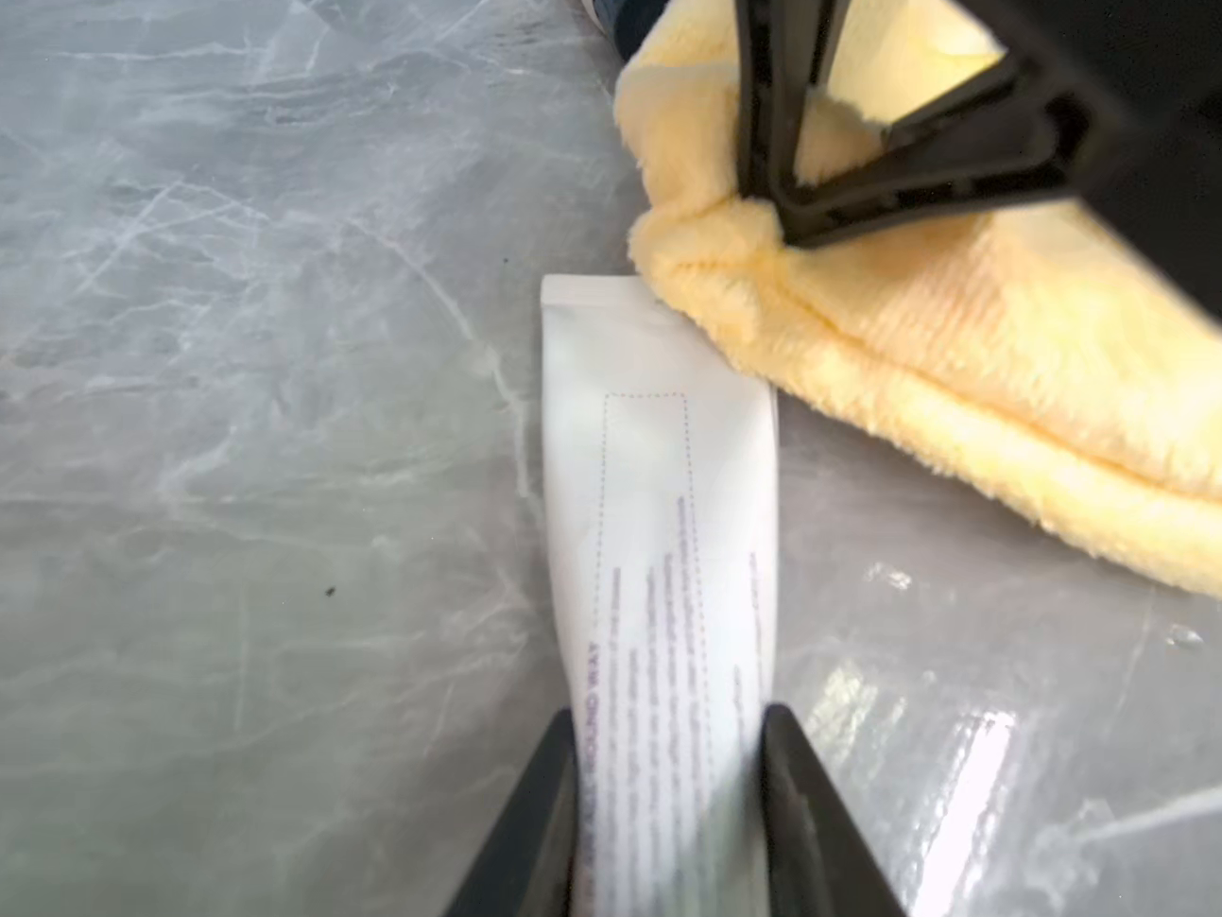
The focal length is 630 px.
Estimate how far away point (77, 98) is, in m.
0.150
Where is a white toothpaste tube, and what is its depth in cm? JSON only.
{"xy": [661, 429], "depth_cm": 11.7}
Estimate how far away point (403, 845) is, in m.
0.094
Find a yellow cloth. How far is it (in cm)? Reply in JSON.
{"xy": [994, 338], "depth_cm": 10.8}
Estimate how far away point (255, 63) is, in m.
0.161
